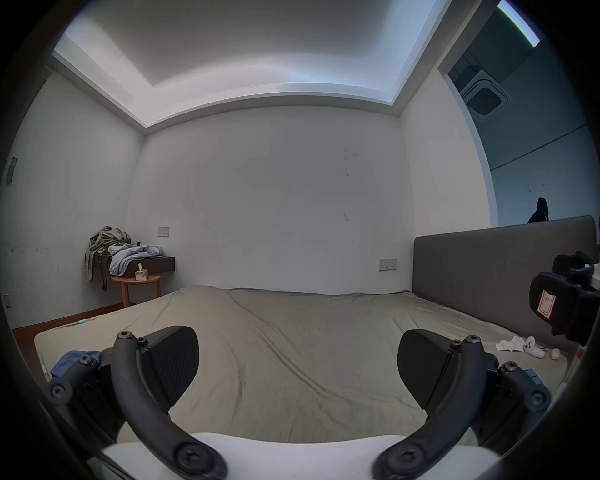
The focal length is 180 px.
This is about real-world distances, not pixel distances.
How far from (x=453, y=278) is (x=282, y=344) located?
3.576 feet

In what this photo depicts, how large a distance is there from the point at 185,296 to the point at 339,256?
1.246 metres

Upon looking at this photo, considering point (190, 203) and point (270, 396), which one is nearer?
point (270, 396)

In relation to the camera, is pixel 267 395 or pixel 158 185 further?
pixel 158 185

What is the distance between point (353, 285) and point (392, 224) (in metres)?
0.635

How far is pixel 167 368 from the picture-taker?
0.160 ft

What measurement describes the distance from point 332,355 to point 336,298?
75.9 cm

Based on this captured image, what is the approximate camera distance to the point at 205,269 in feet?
4.873

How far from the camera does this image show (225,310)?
94.3 cm

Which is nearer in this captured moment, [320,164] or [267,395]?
[267,395]

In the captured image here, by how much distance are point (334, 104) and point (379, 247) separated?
1526mm

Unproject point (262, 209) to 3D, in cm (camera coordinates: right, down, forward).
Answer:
(-32.7, -27.4, 149.2)

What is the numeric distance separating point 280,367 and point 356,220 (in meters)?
1.273

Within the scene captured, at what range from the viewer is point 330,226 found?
4.827 feet

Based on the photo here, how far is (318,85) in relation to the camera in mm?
1439

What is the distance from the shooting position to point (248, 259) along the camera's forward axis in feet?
4.856

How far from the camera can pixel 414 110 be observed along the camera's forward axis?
118.4 cm

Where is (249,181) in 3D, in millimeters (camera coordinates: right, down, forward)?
(-458, -540, 1505)

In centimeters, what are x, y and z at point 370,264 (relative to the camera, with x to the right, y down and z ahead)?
(60.3, 20.3, 144.9)

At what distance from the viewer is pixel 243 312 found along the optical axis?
95.1 cm

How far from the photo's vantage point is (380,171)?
58.16 inches
